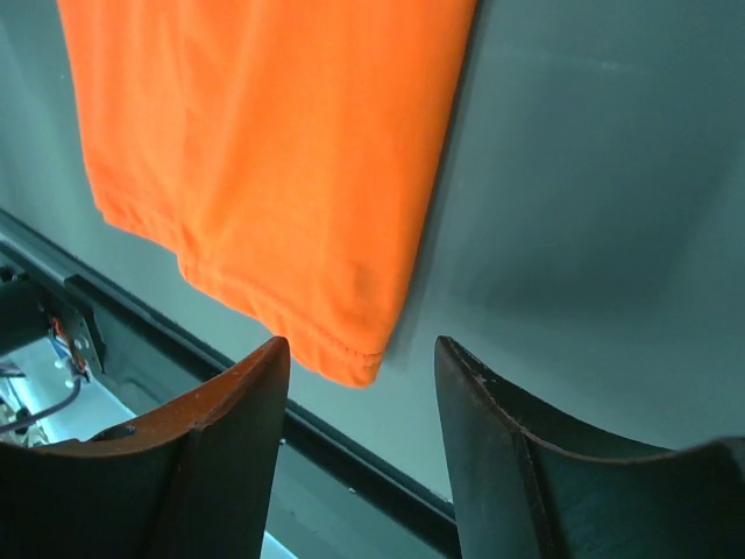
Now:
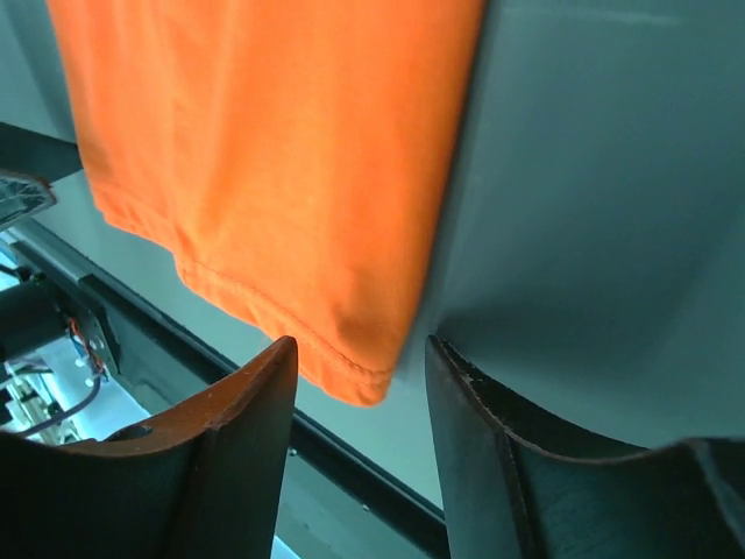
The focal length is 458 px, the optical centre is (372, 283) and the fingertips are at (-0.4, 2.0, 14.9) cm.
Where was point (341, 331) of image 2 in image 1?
[338, 319]
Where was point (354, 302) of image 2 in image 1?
[351, 293]
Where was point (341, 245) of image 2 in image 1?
[340, 243]
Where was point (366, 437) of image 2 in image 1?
[354, 420]
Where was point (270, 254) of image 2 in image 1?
[273, 252]
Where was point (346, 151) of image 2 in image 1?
[348, 162]
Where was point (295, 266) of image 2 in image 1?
[295, 262]
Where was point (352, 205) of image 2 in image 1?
[351, 208]
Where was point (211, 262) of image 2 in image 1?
[213, 260]
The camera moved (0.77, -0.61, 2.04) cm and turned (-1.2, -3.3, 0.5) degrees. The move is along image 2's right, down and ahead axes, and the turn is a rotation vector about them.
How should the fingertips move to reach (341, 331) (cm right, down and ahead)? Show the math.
In image 1: (338, 319)
Lens distortion: small
Without the rotation = (338, 319) rotated by (1.2, 3.3, -0.5) degrees = (365, 309)
Disparity in x = 365 - 341 = 24 px
Pixels from centre = 365 - 372 = -7 px
Depth = (focal length · move right - pixels from centre · move ahead) / disparity = (458 · 0.77 - (-7) · 2.04) / 24 = (352.66 - (-14.28)) / 24 = 366.94 / 24 = 15.3 cm
Right of the camera = (x - centre x) · depth / focal length = (341 - 372) · 15.3 / 458 = -1.0 cm
Down from the camera = (y - centre y) · depth / focal length = (331 - 283) · 15.3 / 458 = 1.6 cm
Offset = (right, down, depth) - fingertips = (-1.0, 1.6, 15.3) - (-0.4, 2.0, 14.9) = (-0.6, -0.4, 0.4) cm
Between the fingers? maybe
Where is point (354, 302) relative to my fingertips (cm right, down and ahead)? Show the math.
In image 1: (351, 293)
Lens distortion: small
Without the rotation = (351, 293) rotated by (1.2, 3.3, -0.5) degrees = (377, 283)
Disparity in x = 377 - 354 = 23 px
Pixels from centre = 377 - 372 = 5 px
Depth = (focal length · move right - pixels from centre · move ahead) / disparity = (458 · 0.77 - 5 · 2.04) / 23 = (352.66 - 10.2) / 23 = 342.46 / 23 = 14.9 cm
Right of the camera = (x - centre x) · depth / focal length = (354 - 372) · 14.9 / 458 = -0.6 cm
Down from the camera = (y - centre y) · depth / focal length = (302 - 283) · 14.9 / 458 = 0.6 cm
Offset = (right, down, depth) - fingertips = (-0.6, 0.6, 14.9) - (-0.4, 2.0, 14.9) = (-0.2, -1.4, 0.0) cm
Between the fingers? maybe
